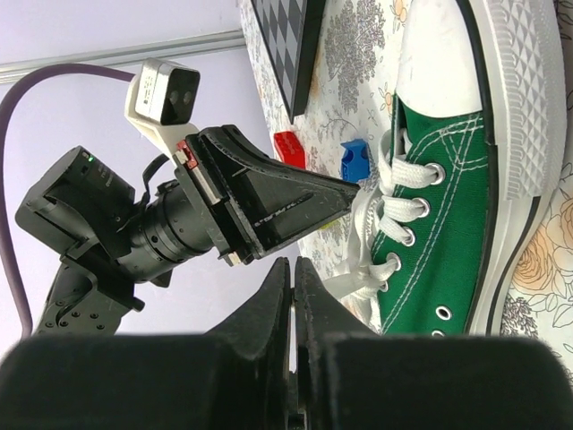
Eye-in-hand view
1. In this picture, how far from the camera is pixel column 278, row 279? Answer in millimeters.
Somewhere near 117 mm.
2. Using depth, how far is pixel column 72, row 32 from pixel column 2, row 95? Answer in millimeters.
200 mm
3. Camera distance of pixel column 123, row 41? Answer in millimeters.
The depth is 874 mm.
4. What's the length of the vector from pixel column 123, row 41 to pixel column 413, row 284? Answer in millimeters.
Around 912 mm.
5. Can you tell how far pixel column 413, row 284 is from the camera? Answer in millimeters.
About 188 mm.
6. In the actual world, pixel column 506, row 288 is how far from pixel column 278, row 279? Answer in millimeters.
Just about 140 mm.
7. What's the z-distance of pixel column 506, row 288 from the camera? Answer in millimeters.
It's 195 mm away.
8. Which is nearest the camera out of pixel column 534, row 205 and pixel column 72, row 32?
It looks like pixel column 534, row 205 is nearer.
